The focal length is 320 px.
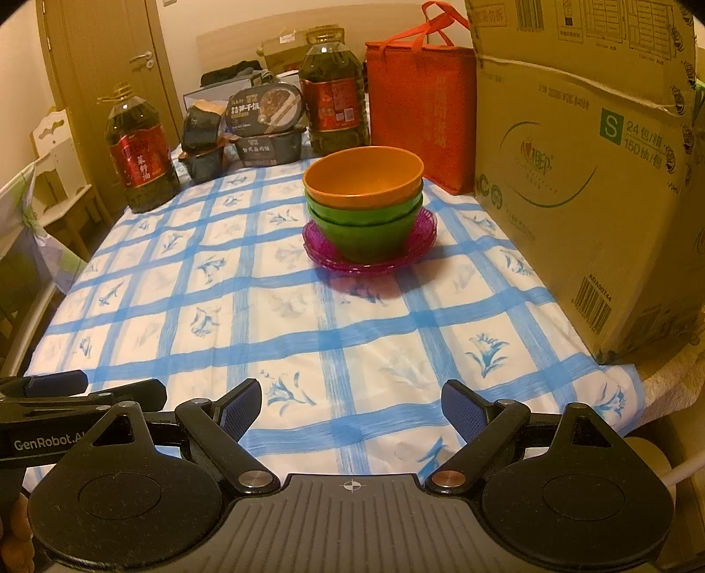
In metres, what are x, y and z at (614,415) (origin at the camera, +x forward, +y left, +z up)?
(0.250, -0.280, -0.119)

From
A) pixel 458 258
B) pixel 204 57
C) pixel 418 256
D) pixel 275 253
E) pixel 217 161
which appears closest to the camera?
pixel 418 256

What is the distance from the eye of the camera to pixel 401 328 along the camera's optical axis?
36.3 cm

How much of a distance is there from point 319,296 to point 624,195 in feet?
1.199

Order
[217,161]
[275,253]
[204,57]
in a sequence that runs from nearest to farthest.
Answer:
[275,253] → [217,161] → [204,57]

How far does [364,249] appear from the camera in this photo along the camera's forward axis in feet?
1.291

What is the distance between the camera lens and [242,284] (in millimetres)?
445

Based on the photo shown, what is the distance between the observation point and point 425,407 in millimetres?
291

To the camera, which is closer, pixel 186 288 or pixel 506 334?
pixel 506 334

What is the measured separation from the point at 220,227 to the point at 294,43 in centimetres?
136.7

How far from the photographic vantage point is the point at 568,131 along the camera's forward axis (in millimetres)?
255

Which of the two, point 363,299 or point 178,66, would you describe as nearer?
point 363,299

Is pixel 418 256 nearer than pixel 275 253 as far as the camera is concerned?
Yes

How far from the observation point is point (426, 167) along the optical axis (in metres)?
0.618

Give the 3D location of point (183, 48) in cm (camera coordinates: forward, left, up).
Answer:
(130.4, 97.7, 149.1)

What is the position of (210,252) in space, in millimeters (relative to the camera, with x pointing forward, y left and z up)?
(514, 235, 86)

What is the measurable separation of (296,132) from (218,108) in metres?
0.233

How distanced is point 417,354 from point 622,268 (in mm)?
232

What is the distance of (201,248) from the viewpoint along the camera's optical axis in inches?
20.72

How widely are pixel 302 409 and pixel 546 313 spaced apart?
0.999 feet

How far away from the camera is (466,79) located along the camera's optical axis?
0.424 m

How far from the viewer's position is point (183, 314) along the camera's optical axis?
0.417 m

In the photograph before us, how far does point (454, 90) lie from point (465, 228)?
24.2 centimetres
